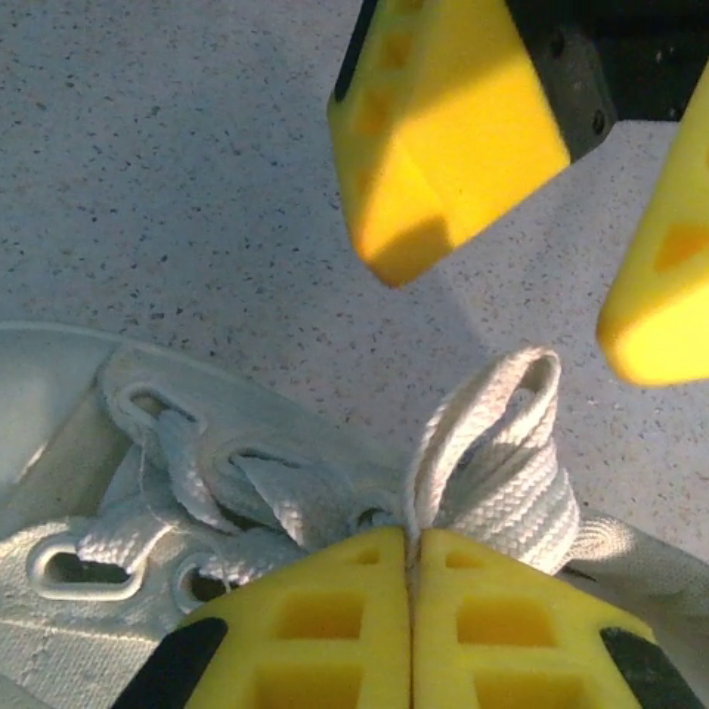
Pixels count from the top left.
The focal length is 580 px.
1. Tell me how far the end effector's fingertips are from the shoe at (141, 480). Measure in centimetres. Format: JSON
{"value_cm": 6.3}
